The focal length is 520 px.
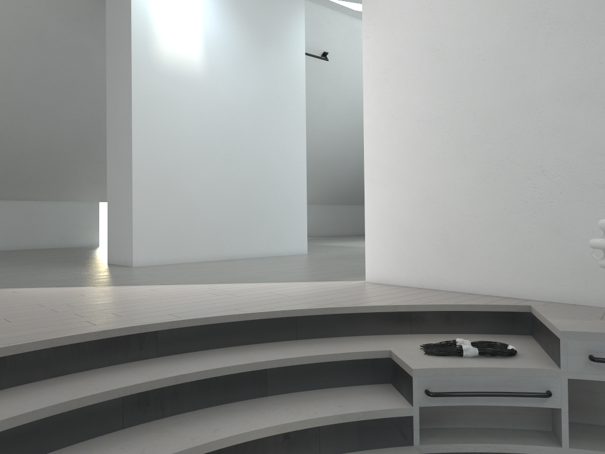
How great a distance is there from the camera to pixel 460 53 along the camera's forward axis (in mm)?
3579

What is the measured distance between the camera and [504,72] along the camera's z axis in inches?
132

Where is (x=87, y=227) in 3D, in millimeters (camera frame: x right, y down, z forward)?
(-4314, 322, 10520)

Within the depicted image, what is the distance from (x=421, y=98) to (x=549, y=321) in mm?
1881

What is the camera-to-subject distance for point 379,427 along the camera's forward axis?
2347mm

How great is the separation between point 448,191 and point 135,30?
4124 mm

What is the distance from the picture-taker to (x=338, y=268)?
213 inches

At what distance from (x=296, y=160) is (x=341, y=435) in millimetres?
5485

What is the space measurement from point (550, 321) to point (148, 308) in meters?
2.16

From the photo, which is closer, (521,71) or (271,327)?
(271,327)

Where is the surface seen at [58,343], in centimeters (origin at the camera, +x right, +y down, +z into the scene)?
(-108, 58, 232)

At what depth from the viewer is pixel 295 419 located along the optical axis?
2.25 meters

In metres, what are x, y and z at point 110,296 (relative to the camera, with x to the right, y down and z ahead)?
(-1.31, 0.58, 3.56)

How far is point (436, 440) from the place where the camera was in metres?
2.43

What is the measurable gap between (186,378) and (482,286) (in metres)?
2.06

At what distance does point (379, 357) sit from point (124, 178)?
4234 mm

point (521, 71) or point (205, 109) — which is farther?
point (205, 109)

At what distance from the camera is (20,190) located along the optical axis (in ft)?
31.1

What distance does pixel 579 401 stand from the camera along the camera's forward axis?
103 inches

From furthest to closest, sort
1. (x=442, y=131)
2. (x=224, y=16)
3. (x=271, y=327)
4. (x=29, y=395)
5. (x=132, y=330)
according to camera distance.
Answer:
(x=224, y=16), (x=442, y=131), (x=271, y=327), (x=132, y=330), (x=29, y=395)

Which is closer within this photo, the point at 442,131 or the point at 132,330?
the point at 132,330

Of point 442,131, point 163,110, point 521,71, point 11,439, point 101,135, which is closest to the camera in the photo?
point 11,439

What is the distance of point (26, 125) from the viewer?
8.37m
